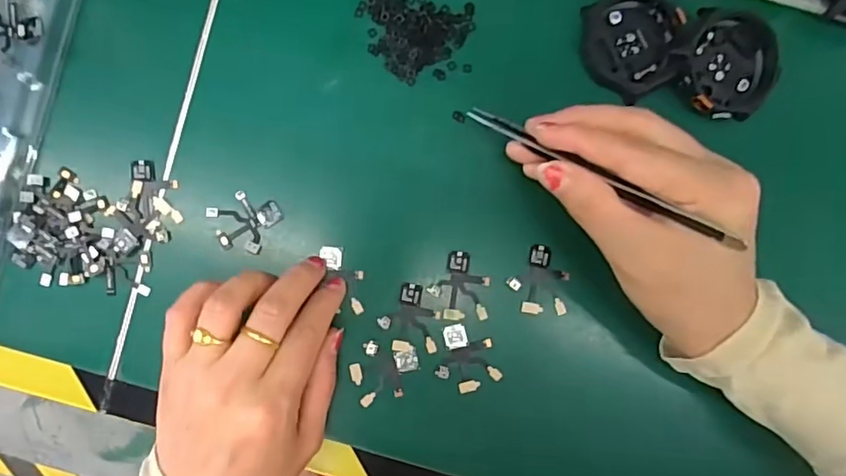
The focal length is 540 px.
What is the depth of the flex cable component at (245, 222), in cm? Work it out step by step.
Endpoints: (205, 214), (283, 214)
True size ≈ 4.0 cm
Size in pixels = 283 - 205 = 78 px
Distance from the camera = focal length × true size / size in pixels = 540 × 4.0 / 78 = 27.7 cm
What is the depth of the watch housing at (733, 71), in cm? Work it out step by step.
Endpoints: (720, 7), (720, 120)
True size ≈ 5.6 cm
Size in pixels = 120 - 7 = 113 px
Distance from the camera = focal length × true size / size in pixels = 540 × 5.6 / 113 = 26.8 cm
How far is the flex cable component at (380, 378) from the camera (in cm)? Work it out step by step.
Endpoints: (348, 367), (419, 367)
True size ≈ 3.7 cm
Size in pixels = 419 - 348 = 71 px
Distance from the camera = focal length × true size / size in pixels = 540 × 3.7 / 71 = 28.1 cm
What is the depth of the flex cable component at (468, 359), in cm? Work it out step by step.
Endpoints: (462, 324), (462, 394)
True size ≈ 3.6 cm
Size in pixels = 394 - 324 = 70 px
Distance from the camera = focal length × true size / size in pixels = 540 × 3.6 / 70 = 27.8 cm
